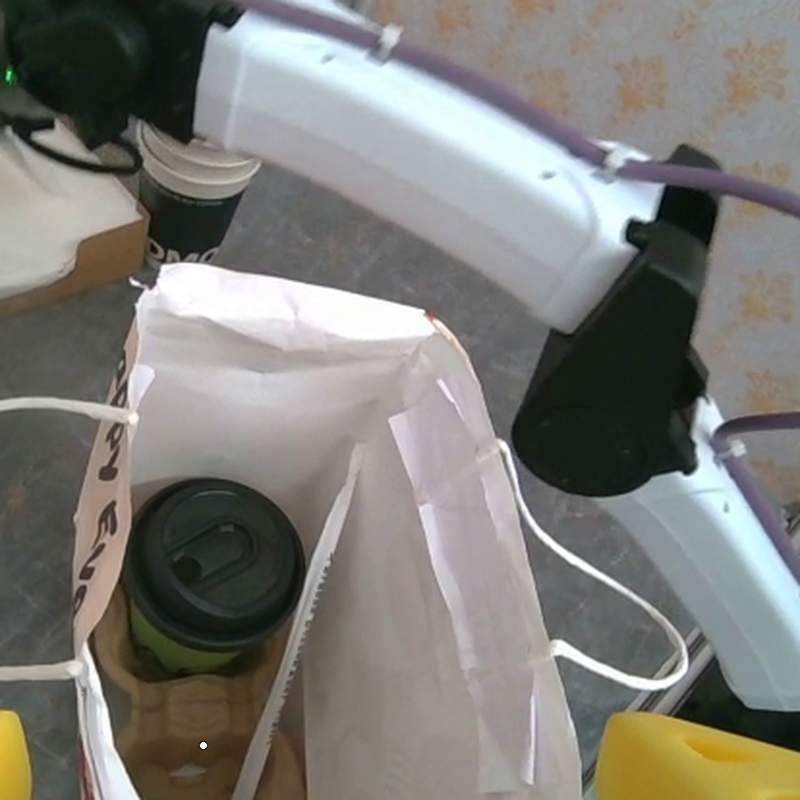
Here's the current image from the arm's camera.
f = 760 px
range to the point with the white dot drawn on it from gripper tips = 34 centimeters
